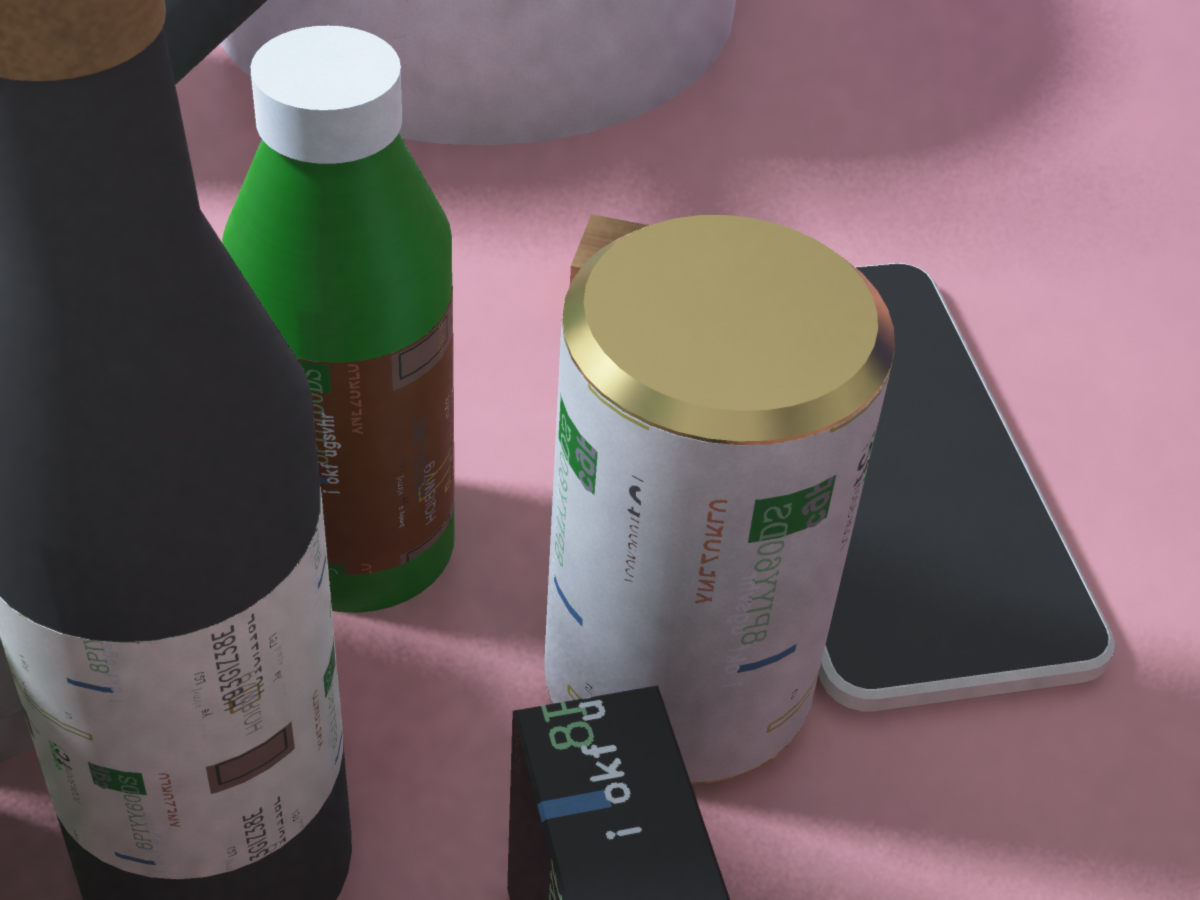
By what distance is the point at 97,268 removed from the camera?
249 mm

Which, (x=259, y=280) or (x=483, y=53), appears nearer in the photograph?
(x=259, y=280)

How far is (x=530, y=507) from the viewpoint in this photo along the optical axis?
0.468 metres

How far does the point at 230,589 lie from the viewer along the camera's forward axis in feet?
0.943

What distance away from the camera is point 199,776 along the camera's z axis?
0.318 metres

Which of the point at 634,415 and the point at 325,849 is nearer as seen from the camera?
the point at 634,415

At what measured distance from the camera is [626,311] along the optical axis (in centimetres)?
34.0

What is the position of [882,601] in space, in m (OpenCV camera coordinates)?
(0.071, 0.038, 0.441)

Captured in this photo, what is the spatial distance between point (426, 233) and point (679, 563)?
9.1 centimetres

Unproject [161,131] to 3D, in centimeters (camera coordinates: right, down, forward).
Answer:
(-6.1, -4.4, 24.4)

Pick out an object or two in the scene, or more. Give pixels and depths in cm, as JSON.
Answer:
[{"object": "can", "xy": [710, 475], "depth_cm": 33.0}]

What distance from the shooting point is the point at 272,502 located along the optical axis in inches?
11.16

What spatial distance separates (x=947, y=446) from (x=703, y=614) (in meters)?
0.146

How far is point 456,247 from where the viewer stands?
1.777ft

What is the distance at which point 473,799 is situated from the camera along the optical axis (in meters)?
0.404

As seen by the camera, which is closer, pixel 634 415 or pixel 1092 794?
pixel 634 415

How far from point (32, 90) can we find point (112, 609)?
0.295ft

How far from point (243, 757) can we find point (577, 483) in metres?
0.086
